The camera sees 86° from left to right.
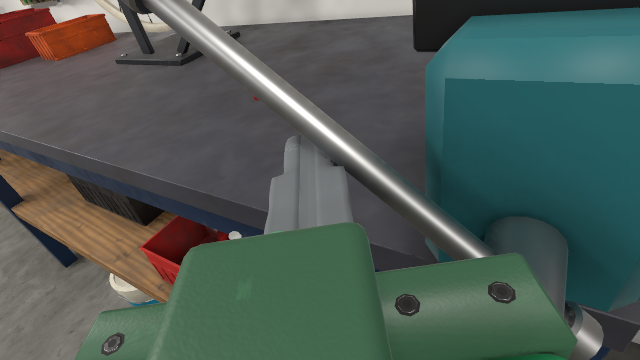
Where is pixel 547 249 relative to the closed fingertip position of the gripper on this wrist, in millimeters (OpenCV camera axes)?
(85, 35, -34)

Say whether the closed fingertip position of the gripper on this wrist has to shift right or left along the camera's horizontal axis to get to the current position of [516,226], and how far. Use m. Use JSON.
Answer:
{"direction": "right", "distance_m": 0.080}

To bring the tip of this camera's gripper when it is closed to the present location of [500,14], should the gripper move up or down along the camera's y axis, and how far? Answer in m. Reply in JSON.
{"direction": "up", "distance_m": 0.055}

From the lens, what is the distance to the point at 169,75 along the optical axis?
0.703 metres

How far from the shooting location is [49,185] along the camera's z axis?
4.920 ft

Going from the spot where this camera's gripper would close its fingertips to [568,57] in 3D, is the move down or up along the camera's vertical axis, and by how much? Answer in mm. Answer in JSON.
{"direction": "up", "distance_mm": 27}

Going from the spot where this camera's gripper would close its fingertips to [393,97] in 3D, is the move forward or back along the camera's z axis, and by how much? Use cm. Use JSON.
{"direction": "forward", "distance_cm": 27.5}

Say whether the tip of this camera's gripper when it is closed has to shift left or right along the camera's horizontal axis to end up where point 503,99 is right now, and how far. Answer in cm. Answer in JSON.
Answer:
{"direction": "right", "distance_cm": 6.4}

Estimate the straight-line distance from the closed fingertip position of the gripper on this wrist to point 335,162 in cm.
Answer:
2.9

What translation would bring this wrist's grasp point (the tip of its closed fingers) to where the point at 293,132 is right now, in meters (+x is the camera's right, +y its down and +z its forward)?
(-0.029, -0.047, 0.249)

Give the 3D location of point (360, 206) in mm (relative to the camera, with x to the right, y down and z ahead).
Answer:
(34, 22, 283)

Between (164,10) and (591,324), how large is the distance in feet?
0.623

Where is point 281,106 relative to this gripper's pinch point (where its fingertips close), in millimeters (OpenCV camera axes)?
(-11, -17, -33)

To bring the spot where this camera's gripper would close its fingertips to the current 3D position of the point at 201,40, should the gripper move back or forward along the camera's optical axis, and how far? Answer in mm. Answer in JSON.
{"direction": "back", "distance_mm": 32}

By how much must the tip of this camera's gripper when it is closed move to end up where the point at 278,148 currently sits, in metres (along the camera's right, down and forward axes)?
(-0.044, -0.026, 0.226)

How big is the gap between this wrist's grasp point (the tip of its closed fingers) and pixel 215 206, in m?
0.219

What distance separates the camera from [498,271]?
0.068m

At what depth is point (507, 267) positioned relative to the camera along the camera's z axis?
2.70 inches

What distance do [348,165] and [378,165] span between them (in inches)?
0.43
